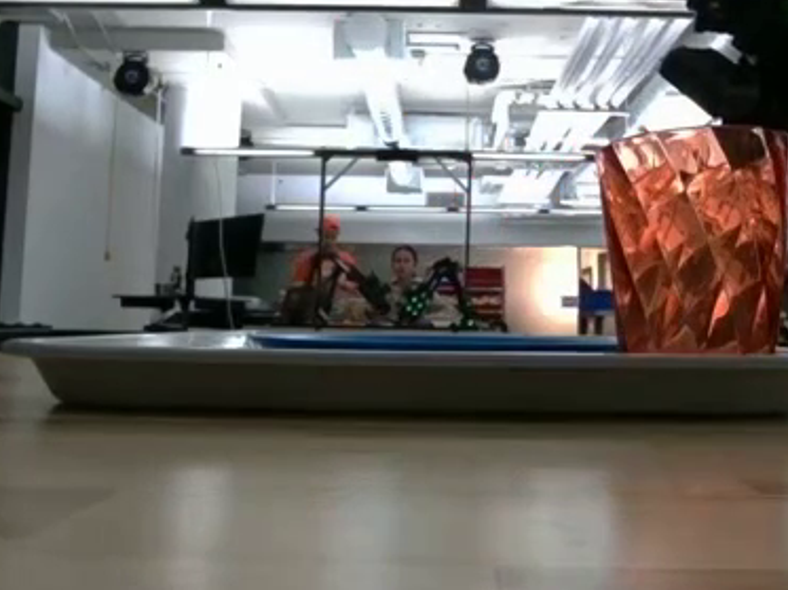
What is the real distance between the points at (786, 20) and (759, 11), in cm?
2.1
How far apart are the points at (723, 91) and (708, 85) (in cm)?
1.1
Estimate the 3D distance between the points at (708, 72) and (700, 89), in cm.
1.0
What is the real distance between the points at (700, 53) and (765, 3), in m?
0.070
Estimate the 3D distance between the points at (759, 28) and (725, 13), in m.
0.024
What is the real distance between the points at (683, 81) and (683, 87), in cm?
0.4
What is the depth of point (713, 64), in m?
0.401
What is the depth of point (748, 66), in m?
0.413
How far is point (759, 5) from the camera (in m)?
0.437
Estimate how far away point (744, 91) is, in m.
0.394
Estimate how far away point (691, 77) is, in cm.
40.9
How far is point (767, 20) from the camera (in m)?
0.438
